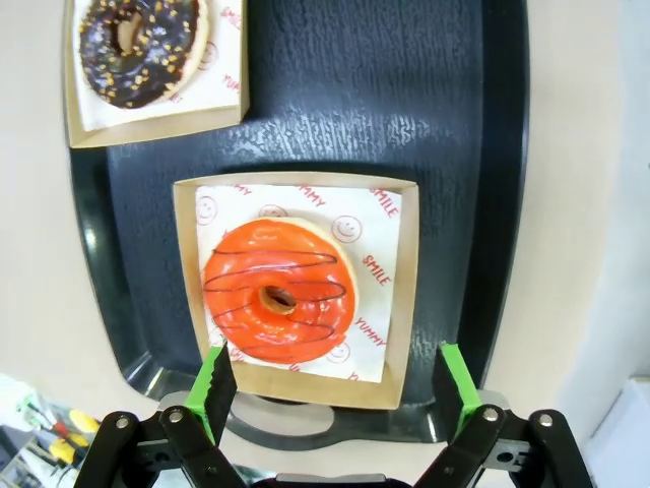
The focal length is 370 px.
From the camera's point of view, is the point at column 67, row 215 more than 440 millimeters away?
no

Depth of the dark chocolate donut seen at column 139, row 35 from the viewer in mm? Roughly is fine. Digits only.
161

The black plastic tray seen at column 489, row 153 is how far from the camera in mm? Roughly is fine. Digits only.
185

In three-dimensional space, how far apart are the black plastic tray seen at column 489, row 153 and the dark chocolate donut seen at column 139, row 35 in mm? Roughly is fine. Digits only.
207

